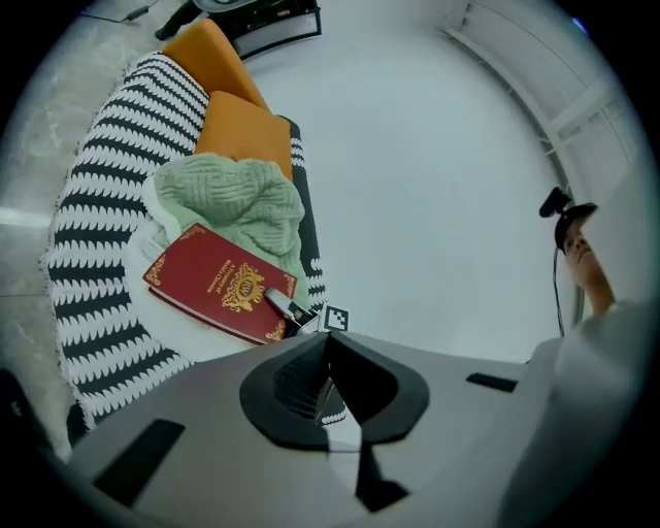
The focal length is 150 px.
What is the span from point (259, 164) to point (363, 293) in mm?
573

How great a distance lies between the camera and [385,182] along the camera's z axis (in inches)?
24.81

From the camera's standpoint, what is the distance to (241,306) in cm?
29.7

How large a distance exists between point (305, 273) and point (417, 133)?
894 mm

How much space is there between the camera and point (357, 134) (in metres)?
0.655

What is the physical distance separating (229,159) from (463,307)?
0.994 meters

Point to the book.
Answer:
(211, 284)

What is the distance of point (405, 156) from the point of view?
0.616 metres

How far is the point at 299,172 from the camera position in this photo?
62.1 centimetres

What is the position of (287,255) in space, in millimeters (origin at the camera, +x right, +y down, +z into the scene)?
(-126, -18, 497)

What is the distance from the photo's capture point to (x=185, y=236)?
25.4cm

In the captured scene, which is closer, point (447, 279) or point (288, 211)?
point (288, 211)

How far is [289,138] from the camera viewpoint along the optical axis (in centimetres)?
58.5

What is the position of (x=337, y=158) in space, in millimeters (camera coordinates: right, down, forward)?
(55, -490, 666)

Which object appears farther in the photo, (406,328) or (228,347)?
(406,328)

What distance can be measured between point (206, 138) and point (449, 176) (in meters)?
0.967

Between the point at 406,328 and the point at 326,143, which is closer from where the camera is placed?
the point at 406,328

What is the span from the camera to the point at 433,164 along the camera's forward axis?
59.4cm
